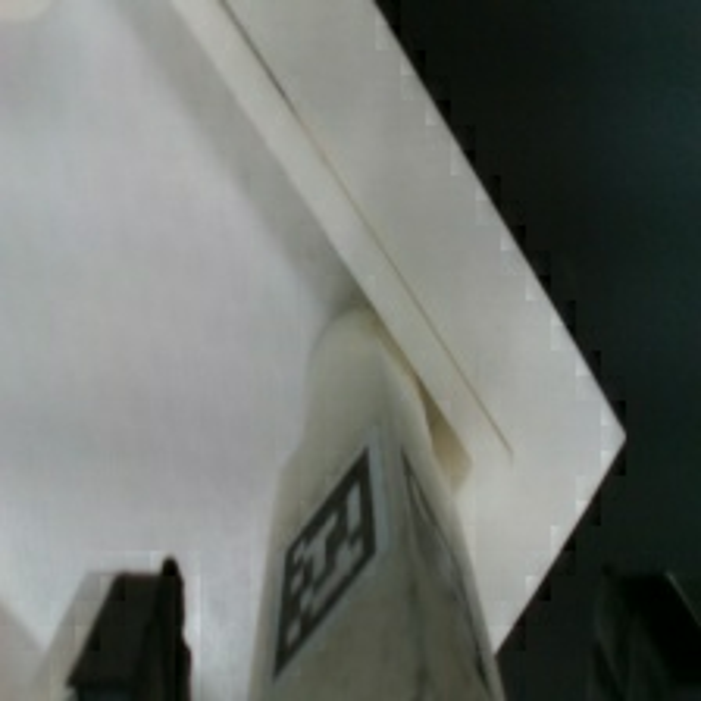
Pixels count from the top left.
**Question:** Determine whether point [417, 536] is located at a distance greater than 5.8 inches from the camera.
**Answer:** no

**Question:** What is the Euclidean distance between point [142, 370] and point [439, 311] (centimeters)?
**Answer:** about 8.8 centimeters

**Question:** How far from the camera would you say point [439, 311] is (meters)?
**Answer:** about 0.117 meters

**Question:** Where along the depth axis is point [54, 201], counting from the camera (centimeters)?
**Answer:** about 13.6 centimeters

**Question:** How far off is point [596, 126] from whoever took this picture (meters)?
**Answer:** about 0.138 meters

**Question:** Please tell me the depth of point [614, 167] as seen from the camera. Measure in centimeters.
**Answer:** about 14.0 centimeters

